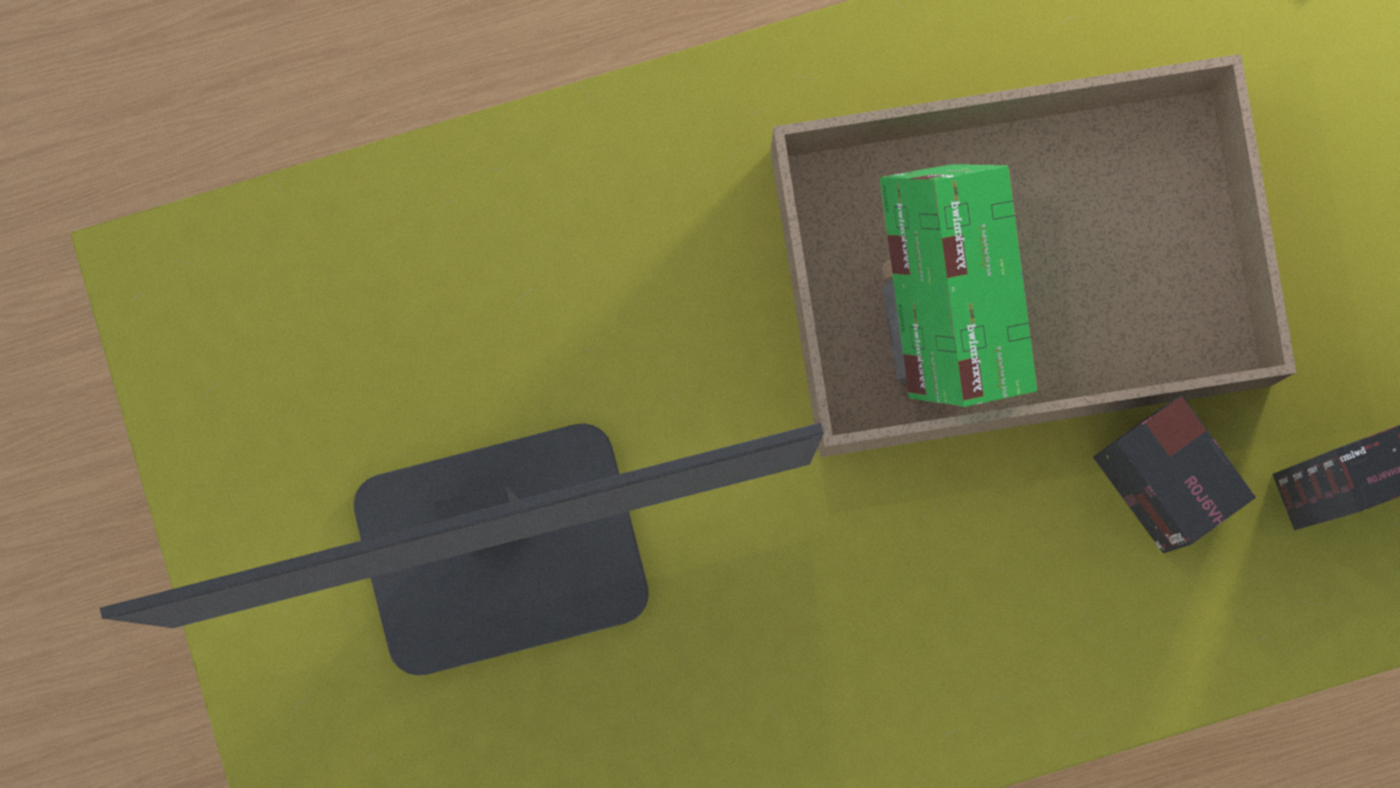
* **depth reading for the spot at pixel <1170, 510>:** 8.7 feet.
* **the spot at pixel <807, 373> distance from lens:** 9.2 feet.
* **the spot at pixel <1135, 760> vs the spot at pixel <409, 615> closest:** The spot at pixel <409, 615>.
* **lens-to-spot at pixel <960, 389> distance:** 8.8 feet.
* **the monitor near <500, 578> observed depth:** 9.2 feet.
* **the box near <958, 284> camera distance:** 8.7 feet.
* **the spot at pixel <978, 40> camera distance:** 9.4 feet.
